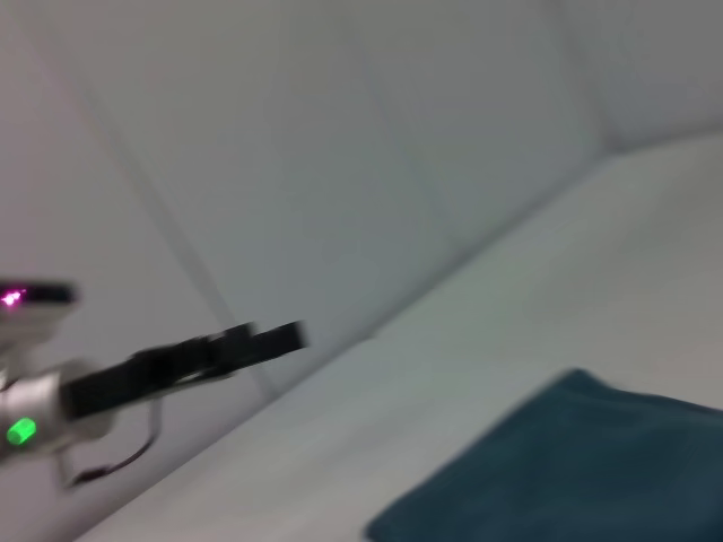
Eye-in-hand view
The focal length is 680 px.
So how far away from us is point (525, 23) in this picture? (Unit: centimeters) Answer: 116.2 centimeters
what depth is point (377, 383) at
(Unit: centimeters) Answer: 81.2 centimeters
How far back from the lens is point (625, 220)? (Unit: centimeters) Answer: 90.3 centimeters
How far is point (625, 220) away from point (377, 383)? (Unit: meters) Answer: 0.392 meters
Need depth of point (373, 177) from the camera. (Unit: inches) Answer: 40.4 inches
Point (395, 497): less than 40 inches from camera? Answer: yes
